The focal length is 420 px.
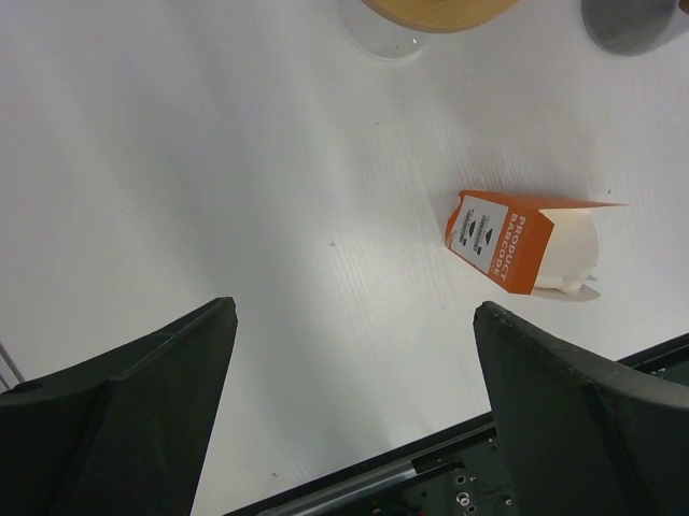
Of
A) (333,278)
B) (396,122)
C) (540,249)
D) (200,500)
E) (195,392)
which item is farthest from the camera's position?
(200,500)

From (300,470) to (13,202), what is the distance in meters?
0.35

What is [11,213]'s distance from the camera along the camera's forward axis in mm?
332

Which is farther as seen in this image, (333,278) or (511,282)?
(333,278)

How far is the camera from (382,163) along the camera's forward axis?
353 mm

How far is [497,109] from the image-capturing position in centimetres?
35.2

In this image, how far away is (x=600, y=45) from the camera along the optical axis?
34.8cm

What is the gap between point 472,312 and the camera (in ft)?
1.29

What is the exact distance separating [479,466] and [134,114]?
18.07 inches

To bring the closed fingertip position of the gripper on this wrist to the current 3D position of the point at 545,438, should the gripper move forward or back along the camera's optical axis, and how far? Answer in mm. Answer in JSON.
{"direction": "back", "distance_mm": 56}

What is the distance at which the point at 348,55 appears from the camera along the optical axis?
33.1cm

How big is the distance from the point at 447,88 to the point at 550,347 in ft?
0.97

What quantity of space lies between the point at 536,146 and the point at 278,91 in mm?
224

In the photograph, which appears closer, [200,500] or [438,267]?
[438,267]

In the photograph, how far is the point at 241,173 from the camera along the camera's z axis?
1.127 feet

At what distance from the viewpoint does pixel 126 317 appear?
36.1 cm

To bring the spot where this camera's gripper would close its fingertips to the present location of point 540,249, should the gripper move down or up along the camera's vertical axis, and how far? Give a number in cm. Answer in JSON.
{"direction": "up", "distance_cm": 2.4}

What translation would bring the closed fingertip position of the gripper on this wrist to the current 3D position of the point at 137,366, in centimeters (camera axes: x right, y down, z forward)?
(-4.6, 0.3, -6.2)

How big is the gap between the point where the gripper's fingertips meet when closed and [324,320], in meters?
0.23

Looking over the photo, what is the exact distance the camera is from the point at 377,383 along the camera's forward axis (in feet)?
1.31

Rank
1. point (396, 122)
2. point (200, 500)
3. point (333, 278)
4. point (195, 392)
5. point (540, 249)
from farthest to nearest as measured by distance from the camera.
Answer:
point (200, 500)
point (333, 278)
point (396, 122)
point (540, 249)
point (195, 392)

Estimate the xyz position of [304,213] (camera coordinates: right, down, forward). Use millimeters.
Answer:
(-39, -38, 356)

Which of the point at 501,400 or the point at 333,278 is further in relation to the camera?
the point at 333,278

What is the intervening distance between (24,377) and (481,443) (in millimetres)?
434

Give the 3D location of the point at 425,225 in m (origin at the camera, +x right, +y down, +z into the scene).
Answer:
(0.066, -0.029, 0.369)

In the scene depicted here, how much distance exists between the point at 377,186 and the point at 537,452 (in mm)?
282

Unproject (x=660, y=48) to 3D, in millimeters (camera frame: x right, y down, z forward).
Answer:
(264, -179, 354)
